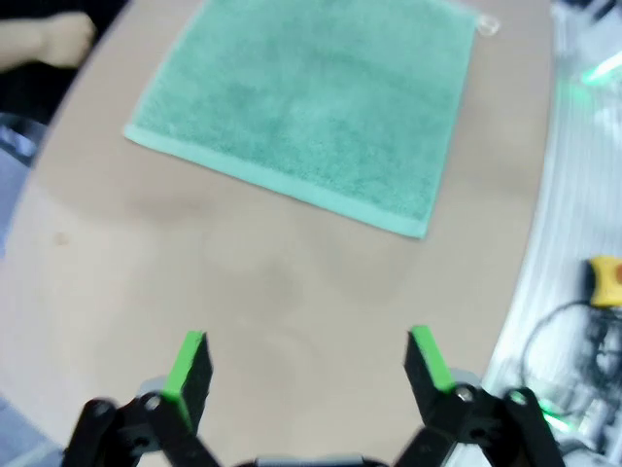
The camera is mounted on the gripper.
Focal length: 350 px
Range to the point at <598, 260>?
0.434 m
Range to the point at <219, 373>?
0.324 m
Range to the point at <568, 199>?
0.484 m
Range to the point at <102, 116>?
0.357 m
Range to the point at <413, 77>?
0.362 m
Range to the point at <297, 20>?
0.372 m
